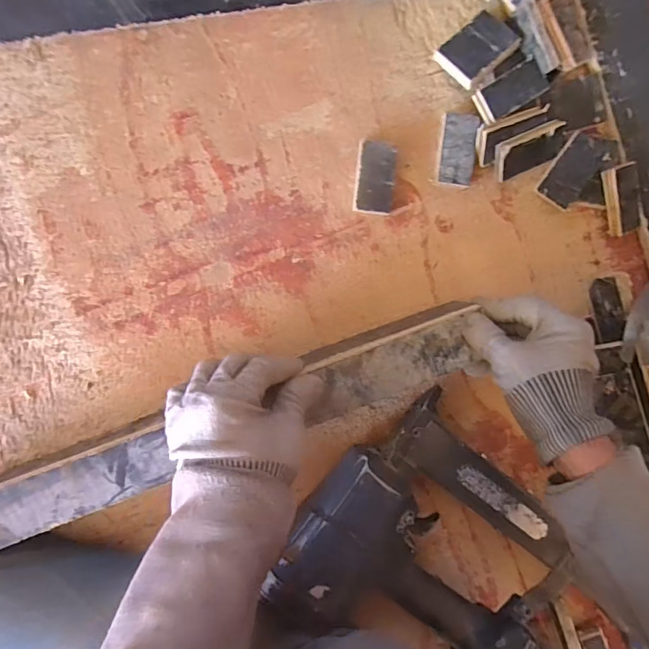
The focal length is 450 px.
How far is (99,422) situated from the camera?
430 millimetres

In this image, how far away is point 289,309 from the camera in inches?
17.55

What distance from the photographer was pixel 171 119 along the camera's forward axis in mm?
418

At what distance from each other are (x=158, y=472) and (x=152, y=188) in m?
0.254

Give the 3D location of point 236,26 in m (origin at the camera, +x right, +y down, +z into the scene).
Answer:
(-0.081, -0.275, 0.419)

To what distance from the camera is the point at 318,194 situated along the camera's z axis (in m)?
0.440

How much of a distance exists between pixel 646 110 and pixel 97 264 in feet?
1.859

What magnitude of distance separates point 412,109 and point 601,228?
0.236 m

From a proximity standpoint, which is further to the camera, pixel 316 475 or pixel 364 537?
pixel 316 475

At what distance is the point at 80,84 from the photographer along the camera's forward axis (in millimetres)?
406

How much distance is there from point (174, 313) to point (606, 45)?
0.502 m

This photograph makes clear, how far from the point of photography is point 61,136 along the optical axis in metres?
0.409

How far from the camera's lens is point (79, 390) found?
42.7cm

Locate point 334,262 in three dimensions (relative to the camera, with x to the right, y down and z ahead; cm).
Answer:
(1.0, -6.1, 44.7)

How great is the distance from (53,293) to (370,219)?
30.5cm

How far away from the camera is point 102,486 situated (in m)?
0.377

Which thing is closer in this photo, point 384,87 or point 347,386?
point 347,386

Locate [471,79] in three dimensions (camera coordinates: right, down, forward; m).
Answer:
(0.138, -0.230, 0.426)

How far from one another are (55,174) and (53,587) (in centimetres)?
36.7

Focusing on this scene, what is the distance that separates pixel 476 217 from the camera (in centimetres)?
46.1
